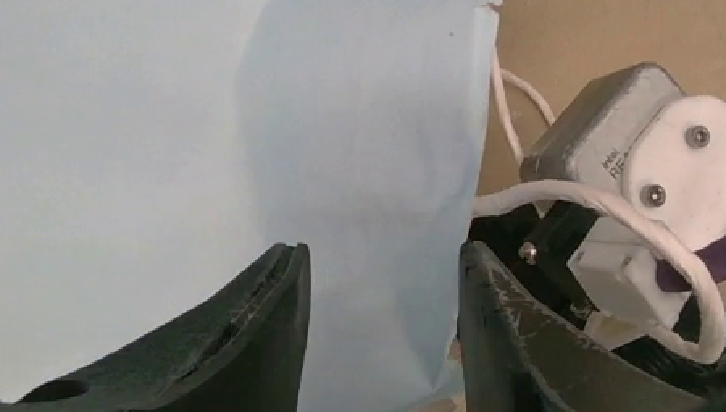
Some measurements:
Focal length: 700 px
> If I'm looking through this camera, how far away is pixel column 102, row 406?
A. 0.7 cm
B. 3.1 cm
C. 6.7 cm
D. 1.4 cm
C
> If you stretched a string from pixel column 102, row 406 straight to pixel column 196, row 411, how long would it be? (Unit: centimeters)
1.0 cm.
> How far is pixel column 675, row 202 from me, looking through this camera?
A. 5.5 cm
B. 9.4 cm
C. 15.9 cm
C
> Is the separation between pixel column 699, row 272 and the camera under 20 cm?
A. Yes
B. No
A
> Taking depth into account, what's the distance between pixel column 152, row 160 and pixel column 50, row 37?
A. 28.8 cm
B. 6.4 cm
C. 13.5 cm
B
